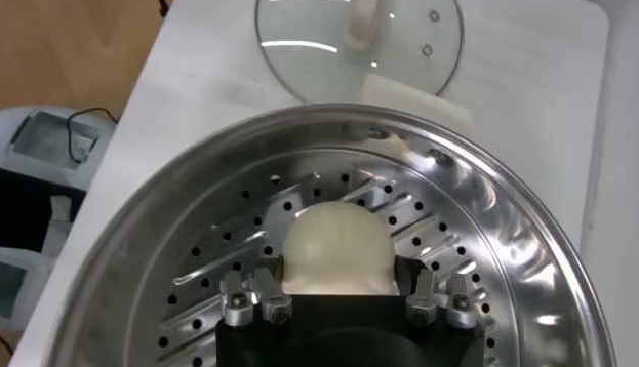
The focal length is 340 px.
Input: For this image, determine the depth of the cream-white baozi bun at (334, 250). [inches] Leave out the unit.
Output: 8.8
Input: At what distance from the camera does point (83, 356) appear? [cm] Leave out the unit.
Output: 17.8
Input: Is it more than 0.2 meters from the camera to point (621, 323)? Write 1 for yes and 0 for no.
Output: 1
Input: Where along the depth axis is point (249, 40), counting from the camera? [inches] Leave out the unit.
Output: 17.5
